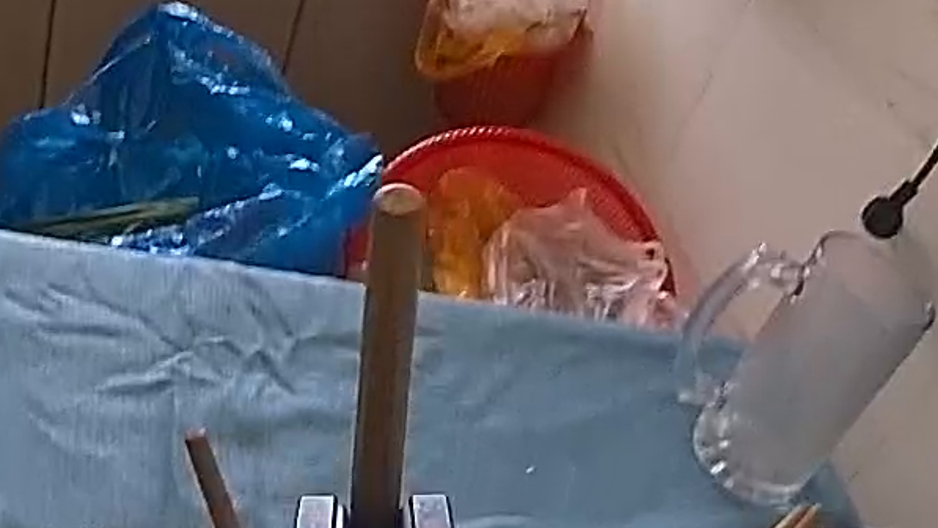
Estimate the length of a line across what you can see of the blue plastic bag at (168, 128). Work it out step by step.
Real span ≈ 28.5 cm
Edges: (45, 109), (380, 162)
Apparent span = √((380 - 45)² + (162 - 109)²) = 339 px
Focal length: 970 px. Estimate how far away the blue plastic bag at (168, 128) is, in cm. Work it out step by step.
Depth = focal length × real span / apparent span = 970 × 28.5 / 339 = 81.5 cm
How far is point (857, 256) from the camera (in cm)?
49.7
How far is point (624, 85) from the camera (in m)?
1.146
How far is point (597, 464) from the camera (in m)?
0.520
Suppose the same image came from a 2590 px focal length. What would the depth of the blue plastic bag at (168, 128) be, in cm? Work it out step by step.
Depth = focal length × real span / apparent span = 2590 × 28.5 / 339 = 217.7 cm
